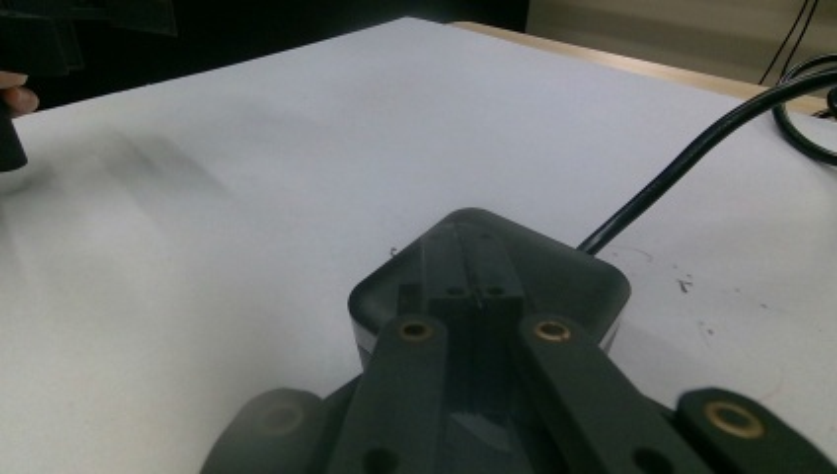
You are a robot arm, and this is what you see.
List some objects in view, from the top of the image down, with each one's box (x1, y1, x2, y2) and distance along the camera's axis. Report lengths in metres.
black cable: [772, 53, 837, 166], 0.252 m
black cable: [576, 69, 837, 255], 0.154 m

